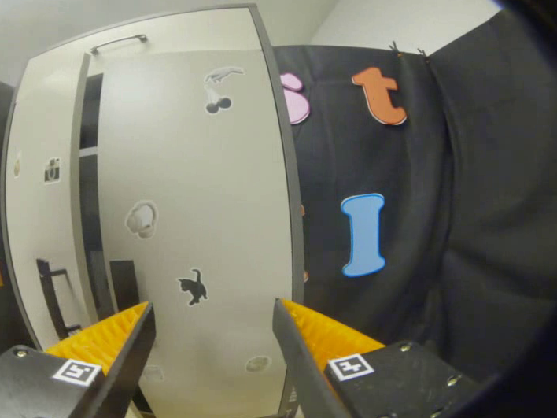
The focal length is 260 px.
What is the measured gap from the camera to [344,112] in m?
0.838

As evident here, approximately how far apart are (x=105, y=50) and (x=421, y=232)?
1069 millimetres

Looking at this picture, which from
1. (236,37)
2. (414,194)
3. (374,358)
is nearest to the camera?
(374,358)

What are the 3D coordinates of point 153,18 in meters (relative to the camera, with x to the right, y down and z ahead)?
(-0.223, -0.458, 0.334)

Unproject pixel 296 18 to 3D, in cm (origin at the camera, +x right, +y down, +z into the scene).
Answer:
(31.5, -185.4, 162.4)

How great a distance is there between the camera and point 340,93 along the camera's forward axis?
2.760 ft

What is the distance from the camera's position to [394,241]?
81.8 centimetres

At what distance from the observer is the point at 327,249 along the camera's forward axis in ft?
2.780

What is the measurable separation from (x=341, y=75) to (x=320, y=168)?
1.434 ft

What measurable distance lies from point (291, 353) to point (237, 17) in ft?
1.874

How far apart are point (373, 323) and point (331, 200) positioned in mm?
560

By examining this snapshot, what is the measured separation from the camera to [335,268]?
845 mm

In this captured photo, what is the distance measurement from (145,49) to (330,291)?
0.947 metres

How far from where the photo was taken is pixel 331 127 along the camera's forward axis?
845 millimetres

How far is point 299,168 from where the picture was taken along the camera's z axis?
33.82 inches

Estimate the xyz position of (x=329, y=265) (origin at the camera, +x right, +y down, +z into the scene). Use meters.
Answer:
(0.183, 0.218, 0.847)

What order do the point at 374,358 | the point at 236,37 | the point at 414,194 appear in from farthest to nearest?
the point at 414,194, the point at 236,37, the point at 374,358

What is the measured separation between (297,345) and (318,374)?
0.028 metres

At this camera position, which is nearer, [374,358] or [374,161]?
[374,358]

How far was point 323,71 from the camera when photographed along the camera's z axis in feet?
2.798

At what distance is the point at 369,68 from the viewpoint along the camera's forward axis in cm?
82.9

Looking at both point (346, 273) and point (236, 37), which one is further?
point (346, 273)
